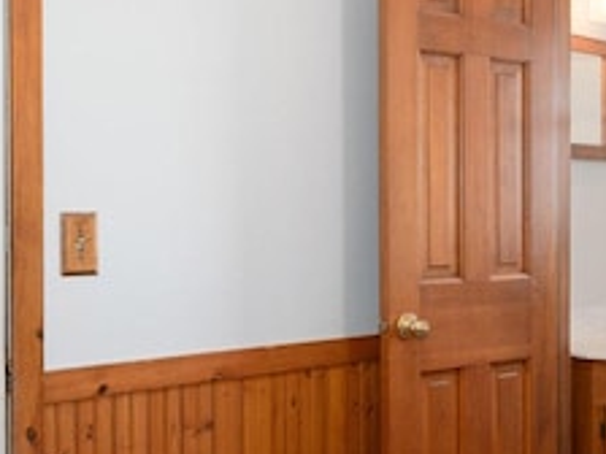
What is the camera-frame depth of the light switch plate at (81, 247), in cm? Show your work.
Opposite edges: (78, 211), (80, 276)
Real span parallel to the image plane: about 14.9 cm
Span in pixels = sqrt((80 - 78)^2 + (276 - 211)^2) = 65 px
Focal length: about 830 px
Depth = focal length * real span / span in pixels = 830 * 14.9 / 65 = 190.3 cm
